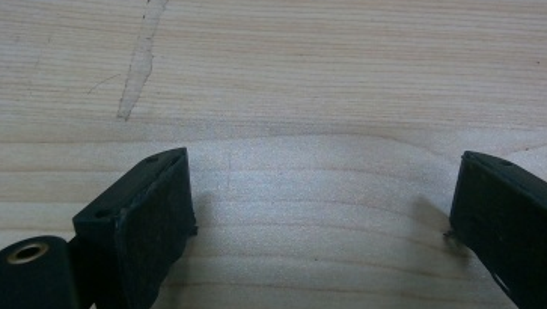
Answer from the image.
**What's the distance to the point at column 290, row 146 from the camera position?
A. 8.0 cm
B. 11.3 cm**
B.

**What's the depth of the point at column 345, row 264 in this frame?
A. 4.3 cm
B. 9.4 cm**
B.

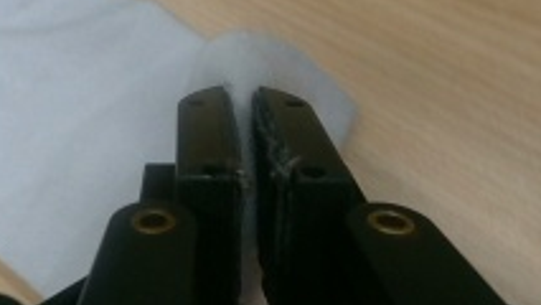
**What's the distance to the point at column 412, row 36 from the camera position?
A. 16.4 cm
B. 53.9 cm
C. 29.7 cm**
A.

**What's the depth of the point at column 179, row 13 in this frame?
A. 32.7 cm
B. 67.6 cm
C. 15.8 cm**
C.

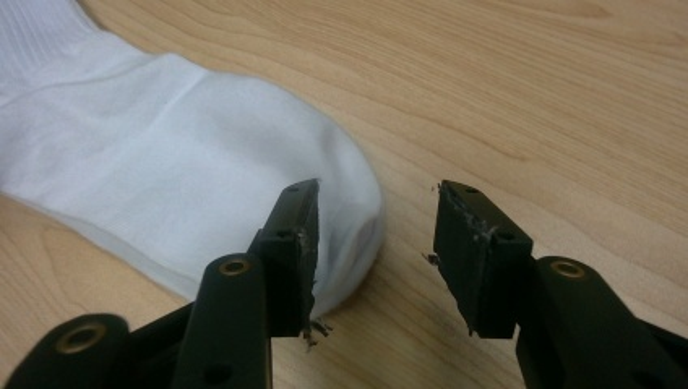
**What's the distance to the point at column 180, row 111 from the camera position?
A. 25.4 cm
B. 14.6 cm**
B.

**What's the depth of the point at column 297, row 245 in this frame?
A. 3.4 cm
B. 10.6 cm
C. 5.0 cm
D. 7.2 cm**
D.

